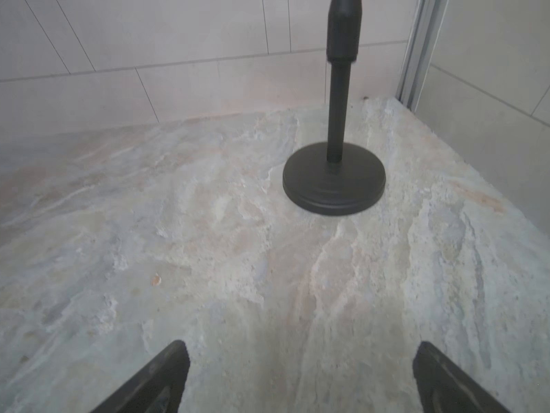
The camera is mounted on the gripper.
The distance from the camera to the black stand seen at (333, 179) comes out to 24.5 centimetres.
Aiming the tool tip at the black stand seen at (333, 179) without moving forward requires 3.5 centimetres right and 1.3 centimetres up.
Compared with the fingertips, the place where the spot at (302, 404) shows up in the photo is lower.
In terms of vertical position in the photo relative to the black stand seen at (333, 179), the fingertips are further down.
